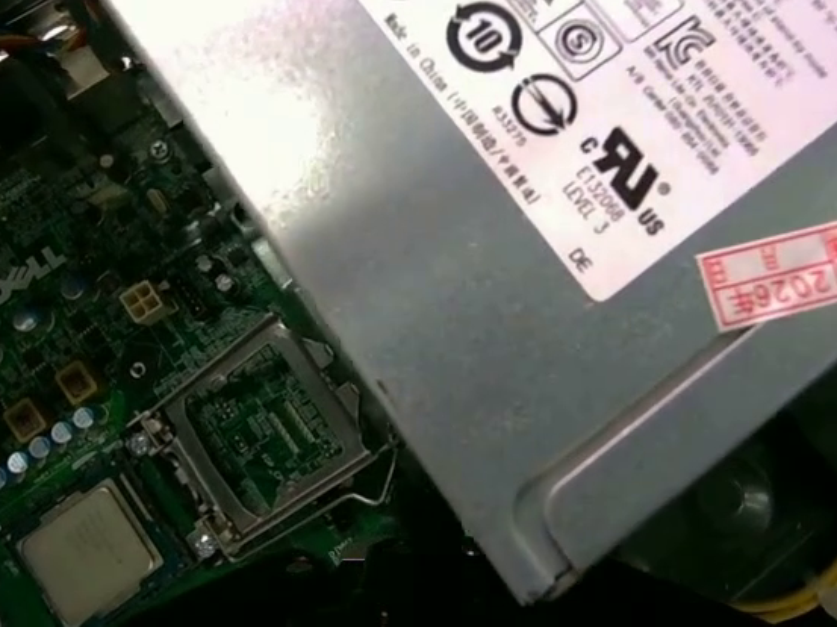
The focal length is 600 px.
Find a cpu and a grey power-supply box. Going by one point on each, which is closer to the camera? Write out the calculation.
Cpu: at (88, 553), depth ≈ 17.2 cm
Grey power-supply box: at (510, 203), depth ≈ 5.2 cm
Compare the depths: 5.2 < 17.2
Answer: grey power-supply box
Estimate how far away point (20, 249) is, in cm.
19.0
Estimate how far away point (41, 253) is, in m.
0.190
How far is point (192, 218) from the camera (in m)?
0.194
